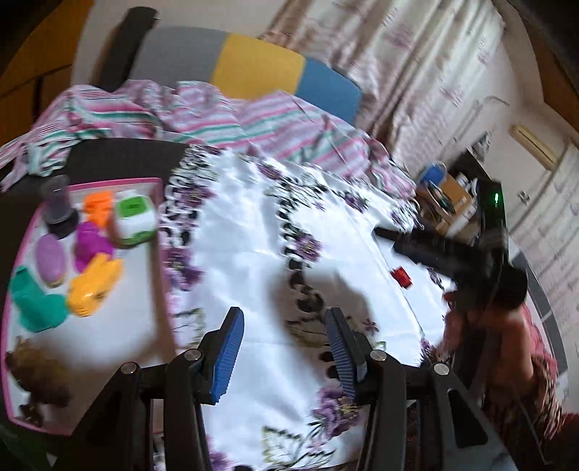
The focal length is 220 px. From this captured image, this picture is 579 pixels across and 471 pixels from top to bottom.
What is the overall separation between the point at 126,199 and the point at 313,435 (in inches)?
12.31

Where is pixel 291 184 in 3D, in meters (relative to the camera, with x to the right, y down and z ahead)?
(0.014, -0.143, 0.451)

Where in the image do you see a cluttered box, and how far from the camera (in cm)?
(449,199), 166.0 cm

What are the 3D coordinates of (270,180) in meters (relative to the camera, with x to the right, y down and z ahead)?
(-0.028, -0.143, 0.423)

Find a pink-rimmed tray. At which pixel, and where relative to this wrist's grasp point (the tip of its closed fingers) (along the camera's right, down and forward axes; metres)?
[109, 185], offset (-0.236, -0.127, 0.091)

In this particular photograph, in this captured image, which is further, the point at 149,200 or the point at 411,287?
the point at 411,287

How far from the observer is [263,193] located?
1.255 feet

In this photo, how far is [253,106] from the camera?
0.665 metres

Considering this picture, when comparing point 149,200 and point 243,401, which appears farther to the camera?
point 149,200

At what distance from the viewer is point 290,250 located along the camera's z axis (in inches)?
12.19

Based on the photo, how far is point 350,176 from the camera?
0.701 meters

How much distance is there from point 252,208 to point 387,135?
1310 mm

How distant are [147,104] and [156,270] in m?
0.639

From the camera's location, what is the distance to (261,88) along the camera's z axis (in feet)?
2.480

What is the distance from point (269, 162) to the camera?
19.31 inches

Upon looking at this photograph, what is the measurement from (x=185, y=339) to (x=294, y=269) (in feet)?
0.532

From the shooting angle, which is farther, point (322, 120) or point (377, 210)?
point (322, 120)

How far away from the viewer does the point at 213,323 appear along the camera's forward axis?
196mm

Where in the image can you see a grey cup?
(56, 203)

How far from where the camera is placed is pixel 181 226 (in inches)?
10.19
